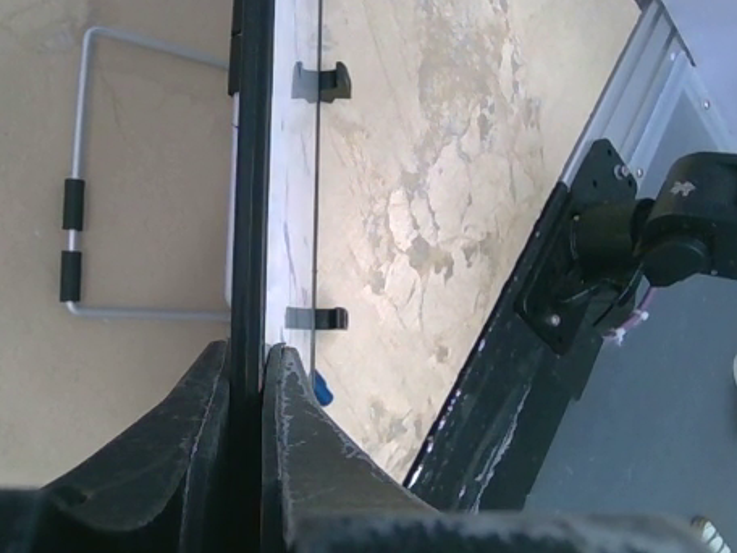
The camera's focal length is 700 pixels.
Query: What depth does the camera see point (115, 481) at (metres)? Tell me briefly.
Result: The estimated depth of point (115, 481) from the camera is 0.075 metres.
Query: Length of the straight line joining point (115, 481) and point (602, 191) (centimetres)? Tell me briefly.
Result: Straight-line distance, point (115, 481) to point (602, 191): 63.5 centimetres.
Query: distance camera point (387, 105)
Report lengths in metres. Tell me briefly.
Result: The distance between the lens and point (387, 105) is 0.495 metres.
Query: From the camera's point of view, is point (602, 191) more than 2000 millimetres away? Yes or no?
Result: No.
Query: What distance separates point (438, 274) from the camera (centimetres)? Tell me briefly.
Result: The range from the camera to point (438, 274) is 52.4 centimetres.
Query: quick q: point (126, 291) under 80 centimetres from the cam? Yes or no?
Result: Yes.
